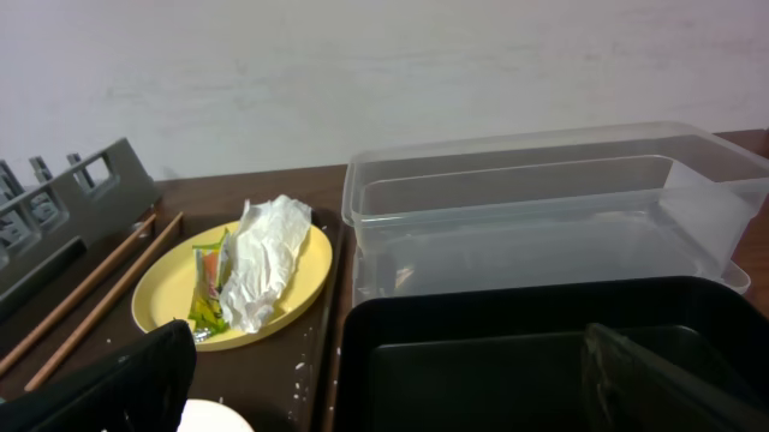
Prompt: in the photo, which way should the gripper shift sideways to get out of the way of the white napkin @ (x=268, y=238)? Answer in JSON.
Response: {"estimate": "right"}

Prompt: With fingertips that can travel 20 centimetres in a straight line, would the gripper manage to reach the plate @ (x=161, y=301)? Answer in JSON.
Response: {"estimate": false}

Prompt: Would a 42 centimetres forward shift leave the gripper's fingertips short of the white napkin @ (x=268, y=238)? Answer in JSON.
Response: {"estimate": false}

